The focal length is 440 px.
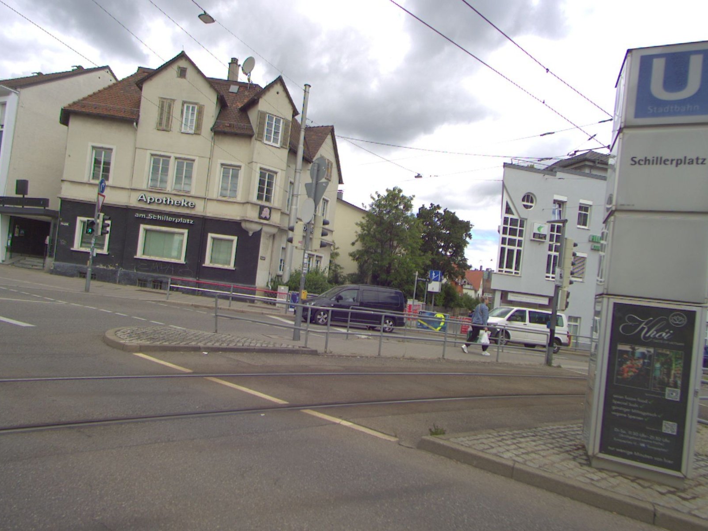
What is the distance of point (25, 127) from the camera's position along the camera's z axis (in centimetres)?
2612

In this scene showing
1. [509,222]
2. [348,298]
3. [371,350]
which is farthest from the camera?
[509,222]

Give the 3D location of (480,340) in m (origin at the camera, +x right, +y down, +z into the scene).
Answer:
(3.59, 2.08, 12.65)

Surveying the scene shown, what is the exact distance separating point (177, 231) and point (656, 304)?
23.5m

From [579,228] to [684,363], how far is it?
1082 inches

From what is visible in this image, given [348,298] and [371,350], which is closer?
[371,350]

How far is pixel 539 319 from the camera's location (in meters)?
23.4

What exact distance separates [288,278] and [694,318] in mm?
22395

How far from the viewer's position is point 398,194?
37.5 meters

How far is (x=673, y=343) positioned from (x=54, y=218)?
27.8 meters

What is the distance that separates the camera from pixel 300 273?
84.0 feet

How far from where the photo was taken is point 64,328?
7580 millimetres

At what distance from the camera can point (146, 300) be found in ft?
55.0

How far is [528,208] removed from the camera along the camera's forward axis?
109ft

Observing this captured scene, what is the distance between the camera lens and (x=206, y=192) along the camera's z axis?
945 inches

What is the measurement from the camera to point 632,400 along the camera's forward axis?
13.0 ft

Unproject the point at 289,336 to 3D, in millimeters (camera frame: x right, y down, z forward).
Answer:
(-1656, 1737, 11056)

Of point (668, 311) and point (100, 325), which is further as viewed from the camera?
point (100, 325)

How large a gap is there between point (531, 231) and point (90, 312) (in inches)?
976

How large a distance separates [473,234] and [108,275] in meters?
41.9

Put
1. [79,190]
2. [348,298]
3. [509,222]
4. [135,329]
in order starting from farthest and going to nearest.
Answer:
[509,222]
[79,190]
[348,298]
[135,329]

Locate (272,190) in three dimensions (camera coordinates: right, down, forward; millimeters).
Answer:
(-4701, -4174, 24952)

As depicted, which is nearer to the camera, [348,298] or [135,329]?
[135,329]
